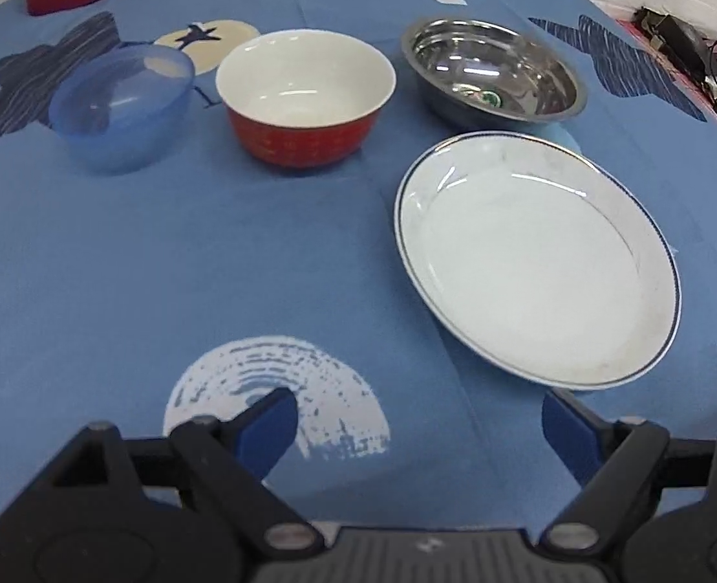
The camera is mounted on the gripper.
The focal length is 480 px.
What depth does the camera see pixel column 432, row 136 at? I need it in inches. about 13.2 in
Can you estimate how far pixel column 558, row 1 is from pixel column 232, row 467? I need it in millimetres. about 717 mm
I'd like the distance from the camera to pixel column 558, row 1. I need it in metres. about 0.557 m
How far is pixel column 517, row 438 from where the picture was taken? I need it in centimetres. about 22.1 cm
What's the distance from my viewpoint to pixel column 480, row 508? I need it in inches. about 7.9 in
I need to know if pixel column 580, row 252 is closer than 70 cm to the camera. yep
